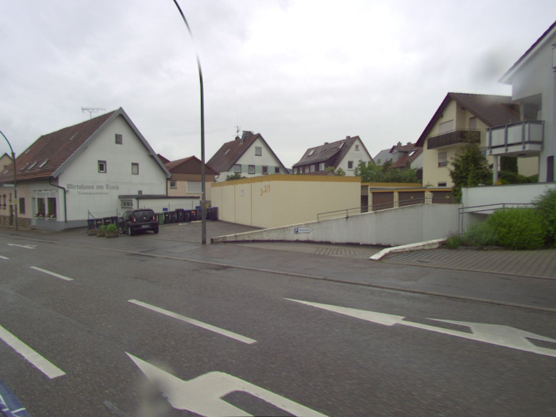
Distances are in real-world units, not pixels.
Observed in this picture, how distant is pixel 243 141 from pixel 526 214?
39.3m

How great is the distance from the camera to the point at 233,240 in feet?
45.3

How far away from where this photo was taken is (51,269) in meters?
9.48

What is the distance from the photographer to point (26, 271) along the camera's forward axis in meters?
9.04

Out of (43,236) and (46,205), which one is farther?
(46,205)

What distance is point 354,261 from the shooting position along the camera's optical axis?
9.11 metres

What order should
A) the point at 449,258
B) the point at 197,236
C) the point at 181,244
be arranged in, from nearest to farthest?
the point at 449,258 → the point at 181,244 → the point at 197,236

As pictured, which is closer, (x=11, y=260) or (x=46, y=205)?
(x=11, y=260)

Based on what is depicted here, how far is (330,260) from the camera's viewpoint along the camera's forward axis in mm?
9231

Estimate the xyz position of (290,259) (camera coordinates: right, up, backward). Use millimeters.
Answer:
(351, -1390, -9831)

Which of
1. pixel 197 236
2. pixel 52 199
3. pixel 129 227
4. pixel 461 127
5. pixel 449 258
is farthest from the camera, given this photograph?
pixel 461 127

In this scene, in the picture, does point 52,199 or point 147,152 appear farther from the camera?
point 147,152

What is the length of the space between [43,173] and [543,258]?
32.9m

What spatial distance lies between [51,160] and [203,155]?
25166mm

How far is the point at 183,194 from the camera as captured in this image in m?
36.1

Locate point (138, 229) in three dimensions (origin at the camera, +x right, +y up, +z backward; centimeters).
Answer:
(-785, -116, -1918)

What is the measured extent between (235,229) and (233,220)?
11.4 ft

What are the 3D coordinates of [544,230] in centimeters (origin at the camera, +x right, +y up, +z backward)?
(831, -68, -1115)

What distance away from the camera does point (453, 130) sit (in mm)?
31453

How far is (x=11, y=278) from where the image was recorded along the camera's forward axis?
7.89 m

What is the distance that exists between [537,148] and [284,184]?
11.9m

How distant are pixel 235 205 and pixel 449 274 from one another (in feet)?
58.8

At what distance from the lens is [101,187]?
29.8 m
